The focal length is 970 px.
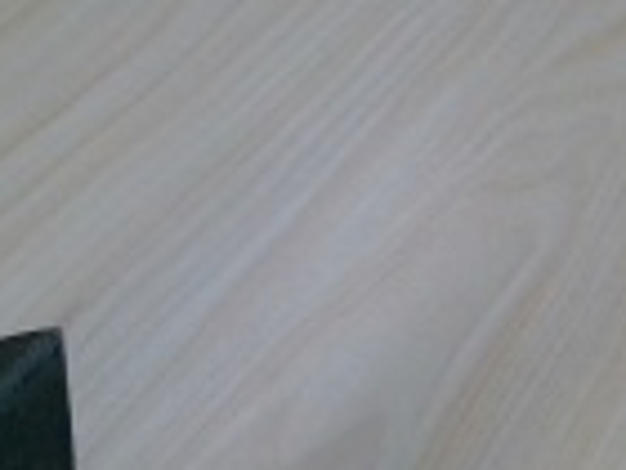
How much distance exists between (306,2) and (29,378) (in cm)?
25.6

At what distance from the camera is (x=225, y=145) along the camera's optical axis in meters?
0.29

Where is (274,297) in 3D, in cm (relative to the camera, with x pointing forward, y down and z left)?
(26.4, 1.7, 1.0)

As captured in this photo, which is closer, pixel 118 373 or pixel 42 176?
pixel 118 373

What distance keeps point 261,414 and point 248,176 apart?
0.242 ft

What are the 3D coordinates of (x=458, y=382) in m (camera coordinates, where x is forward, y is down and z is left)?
(0.252, 0.039, -0.038)

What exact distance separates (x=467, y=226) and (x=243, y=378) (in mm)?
79

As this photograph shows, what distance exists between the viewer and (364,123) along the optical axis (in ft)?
0.98

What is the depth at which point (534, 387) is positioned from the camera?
0.826 ft

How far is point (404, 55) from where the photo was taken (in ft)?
1.03

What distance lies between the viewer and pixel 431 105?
302mm

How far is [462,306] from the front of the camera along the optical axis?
0.866ft

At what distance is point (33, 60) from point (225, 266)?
0.312 ft

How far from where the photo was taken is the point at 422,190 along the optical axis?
285 millimetres

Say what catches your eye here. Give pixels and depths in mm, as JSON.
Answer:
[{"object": "pale wood tabletop", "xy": [310, 123], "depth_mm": 297}]

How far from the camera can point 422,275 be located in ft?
0.88

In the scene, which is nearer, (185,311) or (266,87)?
(185,311)
